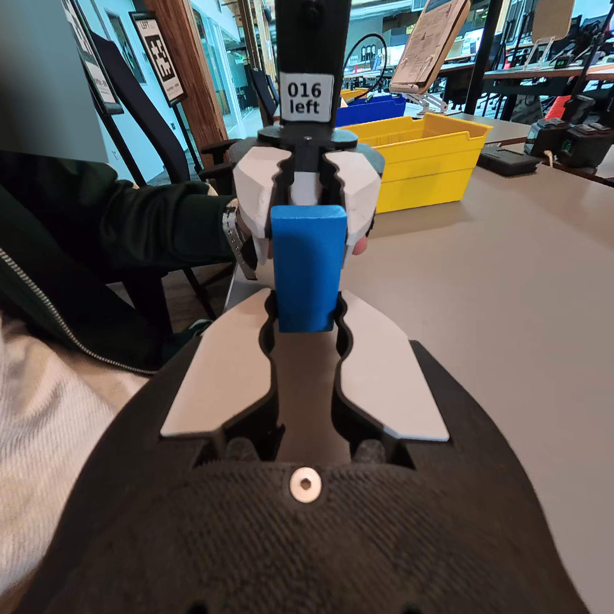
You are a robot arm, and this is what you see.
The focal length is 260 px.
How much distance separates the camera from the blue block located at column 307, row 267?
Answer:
4.3 inches
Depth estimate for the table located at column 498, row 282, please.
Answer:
10.8 inches
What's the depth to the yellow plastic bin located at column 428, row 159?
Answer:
14.7 inches
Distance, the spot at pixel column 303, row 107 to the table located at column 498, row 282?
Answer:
10.0 inches
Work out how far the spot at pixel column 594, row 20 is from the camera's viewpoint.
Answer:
125.1 inches
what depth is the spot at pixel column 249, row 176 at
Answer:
4.9 inches
